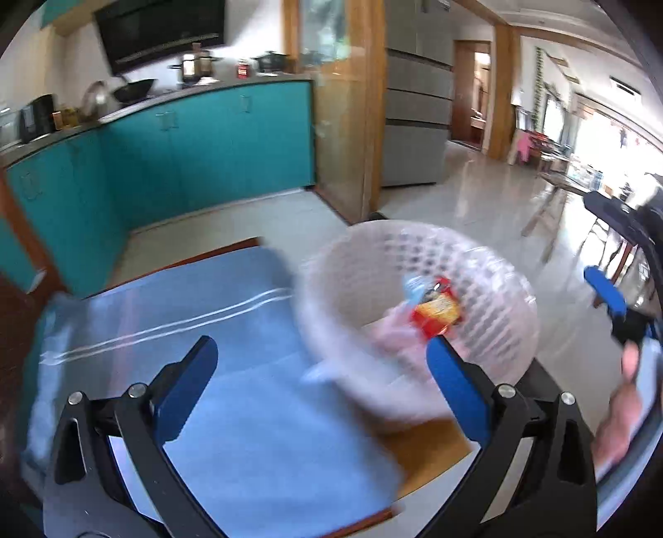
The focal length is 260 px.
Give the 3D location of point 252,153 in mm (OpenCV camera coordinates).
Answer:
(-411, -683, 1387)

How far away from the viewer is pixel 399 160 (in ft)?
5.231

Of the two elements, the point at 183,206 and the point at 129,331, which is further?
the point at 183,206

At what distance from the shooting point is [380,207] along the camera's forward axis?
4.964 ft

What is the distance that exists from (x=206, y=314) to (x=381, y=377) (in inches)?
8.45

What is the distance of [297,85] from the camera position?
1.225 m

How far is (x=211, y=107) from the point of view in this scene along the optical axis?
44.15 inches

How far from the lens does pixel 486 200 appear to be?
1662 millimetres

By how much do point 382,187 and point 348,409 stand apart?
1768 mm

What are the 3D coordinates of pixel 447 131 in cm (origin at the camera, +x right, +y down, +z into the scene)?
(97.5, -104.1, 158.4)

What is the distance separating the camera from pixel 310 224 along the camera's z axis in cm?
133.7

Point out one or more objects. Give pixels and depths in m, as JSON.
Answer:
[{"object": "blue-cushioned seat", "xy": [232, 372], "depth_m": 0.224}, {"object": "grey refrigerator", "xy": [414, 128], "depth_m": 1.476}, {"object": "white lattice trash basket", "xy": [489, 265], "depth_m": 0.299}]

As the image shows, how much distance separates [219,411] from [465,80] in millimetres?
4800

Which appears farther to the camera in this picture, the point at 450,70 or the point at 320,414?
the point at 450,70

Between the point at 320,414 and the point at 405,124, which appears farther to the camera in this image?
the point at 405,124

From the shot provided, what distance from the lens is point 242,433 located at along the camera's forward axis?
0.177 metres

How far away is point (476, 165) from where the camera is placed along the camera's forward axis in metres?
2.506

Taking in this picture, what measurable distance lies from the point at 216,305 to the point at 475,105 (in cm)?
475.2
